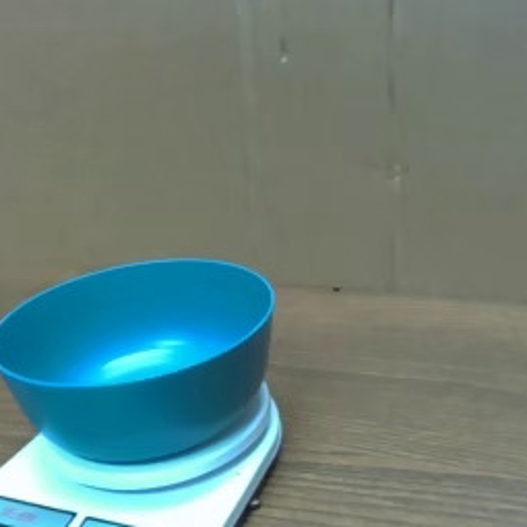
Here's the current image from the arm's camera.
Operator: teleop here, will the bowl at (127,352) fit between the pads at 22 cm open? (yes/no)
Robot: yes
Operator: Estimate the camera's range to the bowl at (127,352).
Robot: 470 mm
